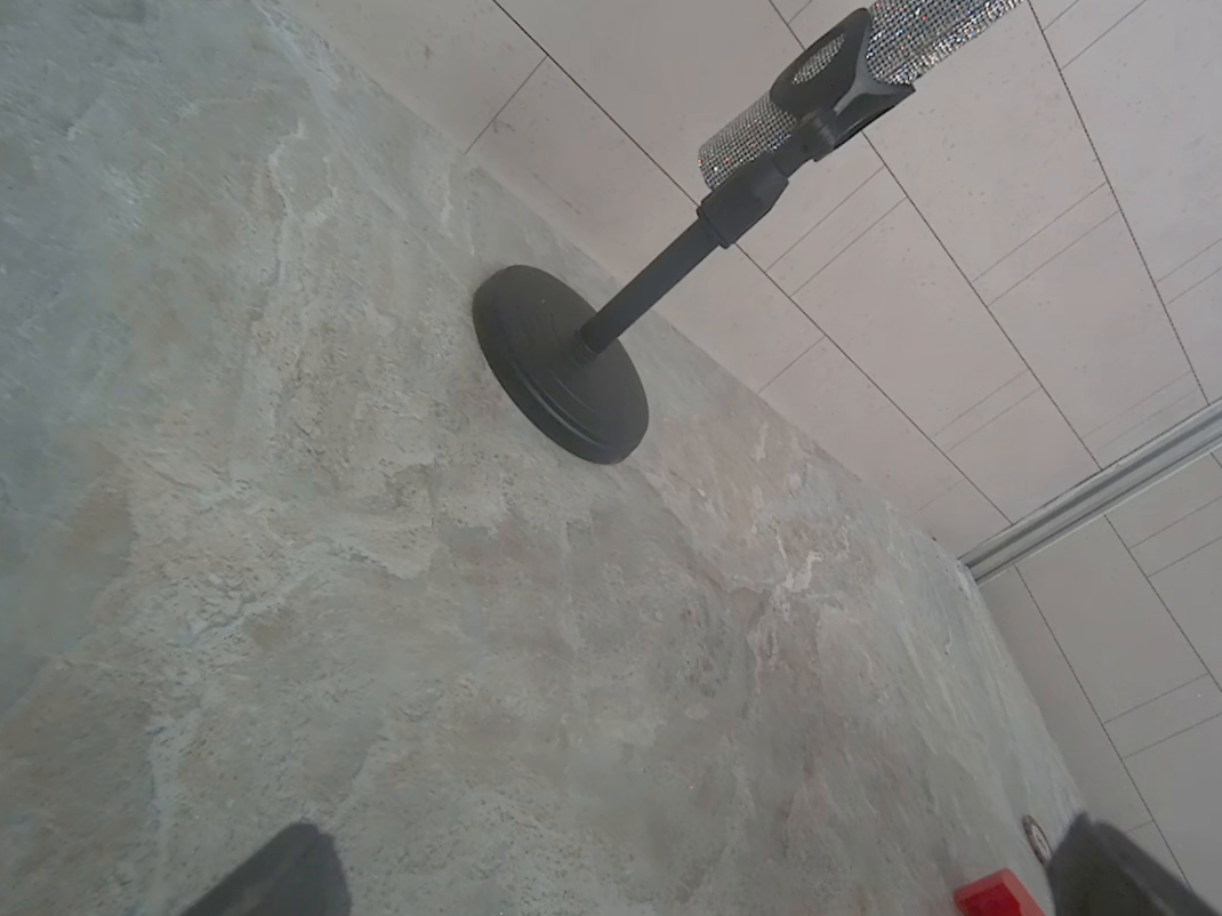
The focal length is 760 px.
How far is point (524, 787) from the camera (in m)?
0.23
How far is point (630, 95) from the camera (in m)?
0.47
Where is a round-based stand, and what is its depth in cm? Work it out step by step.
Pixel: (579, 394)
Edge pixels: (492, 275), (629, 454)
Size in pixels = √((629 − 492)² + (454 − 275)²) = 225 px
Actual size ≈ 10.2 cm
Distance from the camera = focal length × actual size ÷ size in pixels = 760 × 10.2 ÷ 225 = 34.5 cm
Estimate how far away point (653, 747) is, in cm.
28.8
